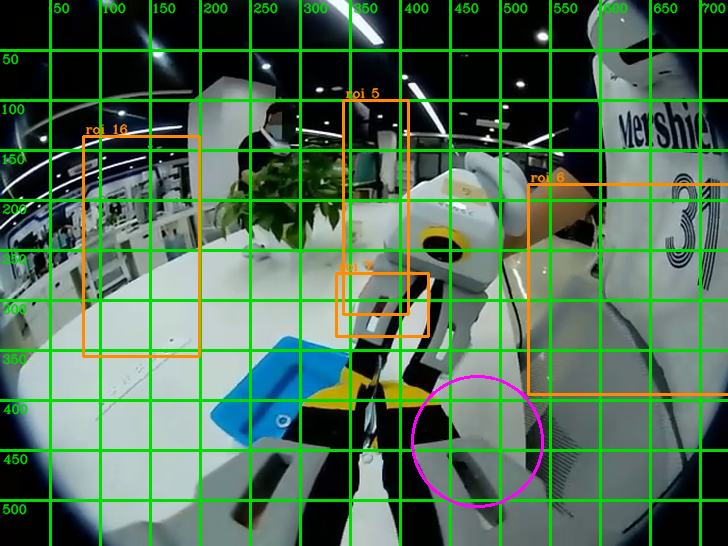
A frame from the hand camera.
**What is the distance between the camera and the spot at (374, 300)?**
The scene depth at the spot at (374, 300) is 165 millimetres.

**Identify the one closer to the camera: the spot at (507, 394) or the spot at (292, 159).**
Between the spot at (507, 394) and the spot at (292, 159), the lens is nearest to the spot at (507, 394).

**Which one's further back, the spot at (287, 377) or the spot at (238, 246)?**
Of the spot at (287, 377) and the spot at (238, 246), the one with the larger depth is the spot at (238, 246).

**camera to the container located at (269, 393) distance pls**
The container located at (269, 393) sits 274 millimetres from the camera.

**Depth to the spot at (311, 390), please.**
Relative to the camera, the spot at (311, 390) sits at a depth of 292 millimetres.

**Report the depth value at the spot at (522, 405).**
Along the camera's viewing axis, the spot at (522, 405) is 240 millimetres out.

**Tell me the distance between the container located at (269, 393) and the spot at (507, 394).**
In the real scene, the container located at (269, 393) and the spot at (507, 394) are separated by 330 millimetres, point to point.

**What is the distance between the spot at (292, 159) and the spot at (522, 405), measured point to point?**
Between the spot at (292, 159) and the spot at (522, 405), the distance is 742 millimetres.

